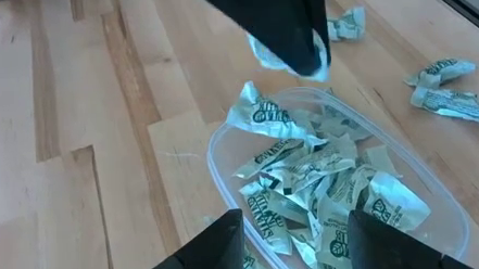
- left/right distance from the fingertips to the pale wrapper at <449, 102>
- right: 13.0 centimetres
- How far in front of the tool tip does the pale wrapper at <449, 102> sit along the tool axis, ignoring sideways offset?
- 17.1 centimetres
- Is the packet at <446, 69> left or right of the gripper, and by how much?
- right: 13.8 centimetres
- how far do the fingers have to go forward to get to the packet at <446, 69>
- 19.9 centimetres
